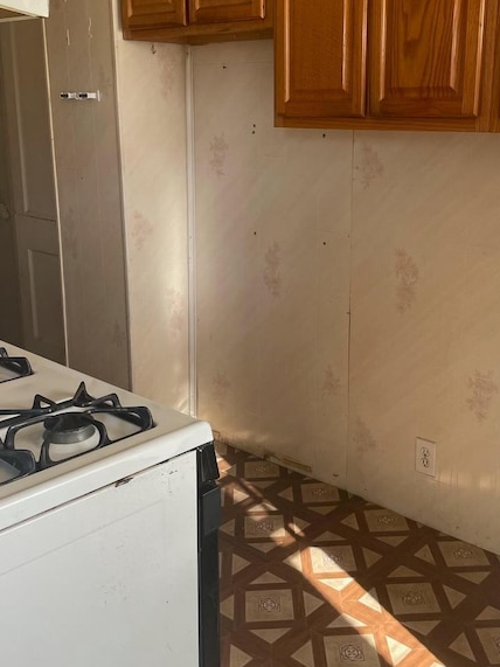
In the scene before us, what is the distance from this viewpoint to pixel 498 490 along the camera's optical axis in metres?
2.28

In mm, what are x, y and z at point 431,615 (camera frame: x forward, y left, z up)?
(2082, -495, -763)

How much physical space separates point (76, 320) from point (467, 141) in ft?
5.82

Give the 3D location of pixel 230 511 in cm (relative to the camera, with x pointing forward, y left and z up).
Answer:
(262, 6, -60)

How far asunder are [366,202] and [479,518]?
1.05 m

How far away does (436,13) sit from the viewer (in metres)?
1.78

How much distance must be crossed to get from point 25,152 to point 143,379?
131 centimetres

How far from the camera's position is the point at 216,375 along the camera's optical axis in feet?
10.3

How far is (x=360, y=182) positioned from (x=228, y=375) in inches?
40.6

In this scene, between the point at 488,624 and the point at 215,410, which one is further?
the point at 215,410

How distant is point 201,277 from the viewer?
3.07 m

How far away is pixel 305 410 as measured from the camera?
9.19 ft

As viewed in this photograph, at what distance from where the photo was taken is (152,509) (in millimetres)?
1213

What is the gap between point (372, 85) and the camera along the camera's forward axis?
195cm

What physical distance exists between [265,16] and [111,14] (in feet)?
2.35

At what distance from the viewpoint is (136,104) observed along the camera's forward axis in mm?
2750

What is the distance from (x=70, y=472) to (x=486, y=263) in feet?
4.80

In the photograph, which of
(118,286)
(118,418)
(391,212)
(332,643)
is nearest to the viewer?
(118,418)

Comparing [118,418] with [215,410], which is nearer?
[118,418]

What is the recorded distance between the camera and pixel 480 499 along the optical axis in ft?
7.64

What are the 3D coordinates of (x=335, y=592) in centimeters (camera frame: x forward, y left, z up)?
(218, -25, -73)

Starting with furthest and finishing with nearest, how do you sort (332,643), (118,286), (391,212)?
1. (118,286)
2. (391,212)
3. (332,643)

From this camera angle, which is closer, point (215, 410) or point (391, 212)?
point (391, 212)
